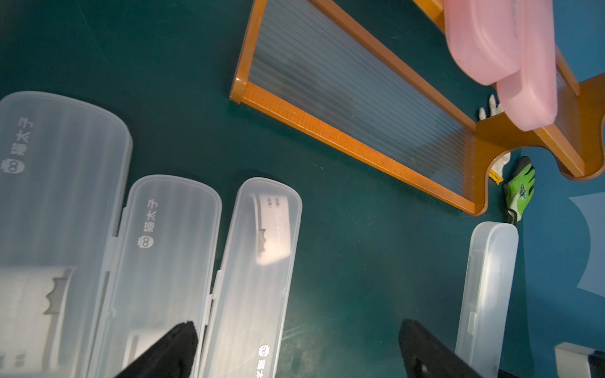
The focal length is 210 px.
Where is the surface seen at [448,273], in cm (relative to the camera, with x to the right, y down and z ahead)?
(27.1, 12.6, 38.5)

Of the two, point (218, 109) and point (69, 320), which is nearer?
point (69, 320)

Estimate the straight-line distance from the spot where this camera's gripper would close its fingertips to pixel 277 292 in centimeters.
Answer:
13.2

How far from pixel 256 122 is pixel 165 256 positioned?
0.155m

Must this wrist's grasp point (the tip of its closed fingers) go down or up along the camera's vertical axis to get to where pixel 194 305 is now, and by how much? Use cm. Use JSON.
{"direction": "down", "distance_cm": 3.7}

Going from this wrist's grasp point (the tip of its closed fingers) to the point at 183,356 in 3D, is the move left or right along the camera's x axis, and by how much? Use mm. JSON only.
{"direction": "left", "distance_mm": 44}

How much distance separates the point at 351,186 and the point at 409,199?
0.126 meters

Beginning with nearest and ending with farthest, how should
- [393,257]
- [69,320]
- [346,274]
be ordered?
[69,320] < [346,274] < [393,257]

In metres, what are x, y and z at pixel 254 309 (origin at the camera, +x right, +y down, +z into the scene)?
(-0.045, 0.100, 0.208)

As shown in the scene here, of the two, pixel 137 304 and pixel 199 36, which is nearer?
pixel 137 304

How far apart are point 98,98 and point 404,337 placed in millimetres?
268

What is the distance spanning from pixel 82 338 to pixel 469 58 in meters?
0.329

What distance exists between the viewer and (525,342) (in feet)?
1.677

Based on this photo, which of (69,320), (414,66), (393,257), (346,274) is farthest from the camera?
(414,66)

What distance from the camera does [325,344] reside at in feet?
0.836

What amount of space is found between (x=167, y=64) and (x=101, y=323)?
21.5 centimetres

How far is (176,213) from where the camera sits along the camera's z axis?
18.7cm

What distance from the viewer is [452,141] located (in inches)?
15.71

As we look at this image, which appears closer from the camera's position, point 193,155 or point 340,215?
point 193,155

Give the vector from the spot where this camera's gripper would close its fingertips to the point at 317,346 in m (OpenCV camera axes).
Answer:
(0.021, 0.111, 0.154)

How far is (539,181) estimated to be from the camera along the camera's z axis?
0.564 metres

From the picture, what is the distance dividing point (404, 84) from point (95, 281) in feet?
1.458

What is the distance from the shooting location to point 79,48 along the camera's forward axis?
0.175m

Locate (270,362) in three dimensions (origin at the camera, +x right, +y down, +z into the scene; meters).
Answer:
(-0.029, 0.150, 0.209)

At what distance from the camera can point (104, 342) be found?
0.520 feet

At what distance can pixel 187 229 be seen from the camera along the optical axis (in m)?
0.190

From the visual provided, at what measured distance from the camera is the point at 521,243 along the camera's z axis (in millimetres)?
550
